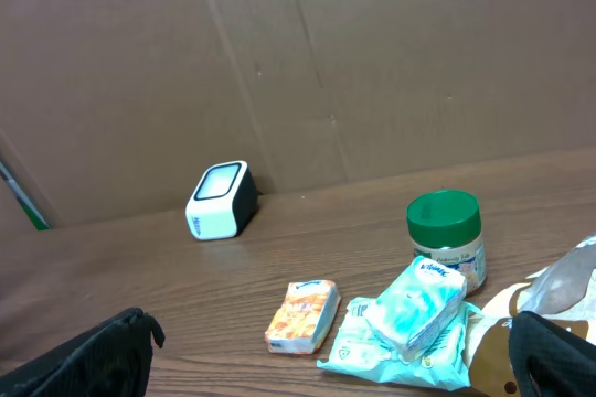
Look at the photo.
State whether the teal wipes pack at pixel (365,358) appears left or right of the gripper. right
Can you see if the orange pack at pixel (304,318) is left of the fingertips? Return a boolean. true
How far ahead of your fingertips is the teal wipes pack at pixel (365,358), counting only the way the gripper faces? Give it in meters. 0.131
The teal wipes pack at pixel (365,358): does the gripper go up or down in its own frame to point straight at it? down
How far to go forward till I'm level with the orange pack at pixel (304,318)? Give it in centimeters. 18.3
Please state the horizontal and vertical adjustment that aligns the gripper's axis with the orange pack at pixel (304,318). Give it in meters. left 0.033, down 0.169
